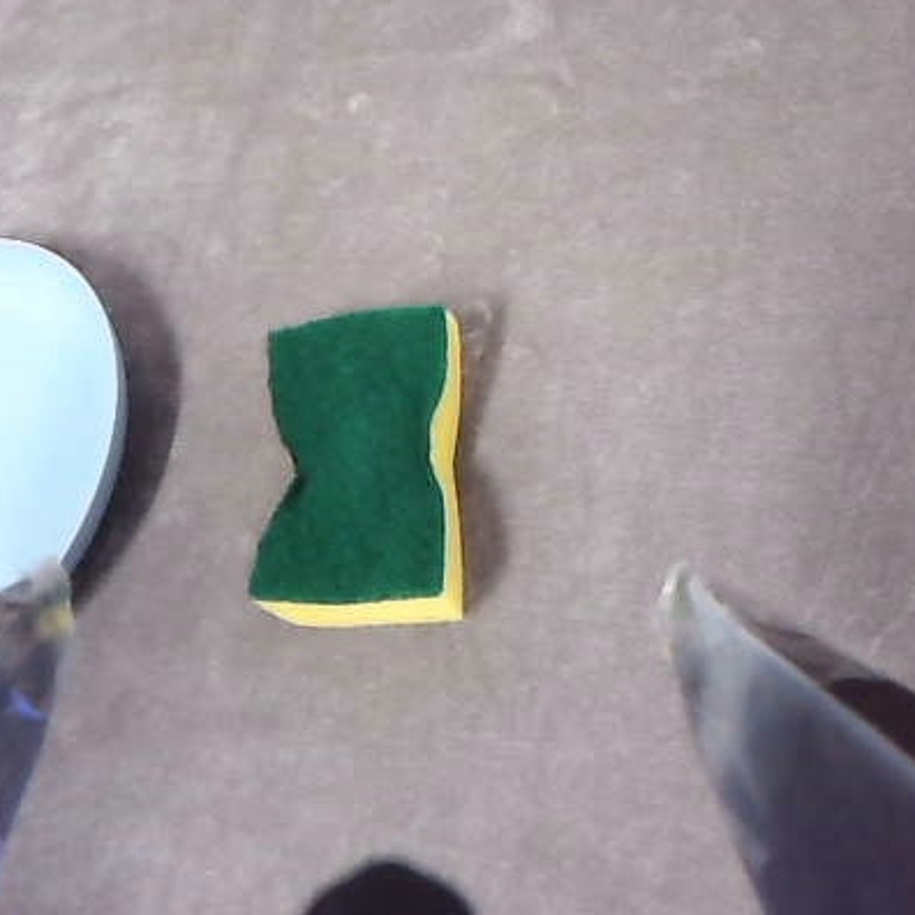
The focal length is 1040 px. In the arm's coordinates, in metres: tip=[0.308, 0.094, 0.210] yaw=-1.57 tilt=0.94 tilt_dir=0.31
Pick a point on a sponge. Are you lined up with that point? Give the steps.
Sponge: pixel (361, 541)
Spot straight below the gripper: (628, 805)
Error right in the image: about -0.069 m
Error up in the image: about 0.075 m
Image right, in the arm's axes = (cos(yaw), sin(yaw)) = (cos(-1.57), sin(-1.57)) = (0.001, -1.000)
Image up, in the arm's axes = (-sin(yaw), cos(yaw)) = (1.000, 0.001)
Move = error right * image right + error up * image up = -0.069 * (0.001, -1.000) + 0.075 * (1.000, 0.001) = (0.075, 0.069) m
Goal = tip + move = (0.308, 0.094) + (0.075, 0.069) = (0.383, 0.163) m
Length of the move = sqrt(0.075^2 + 0.069^2) = 0.102 m
Lined up (within 0.02 m)? 0.102 >= 0.02, so no
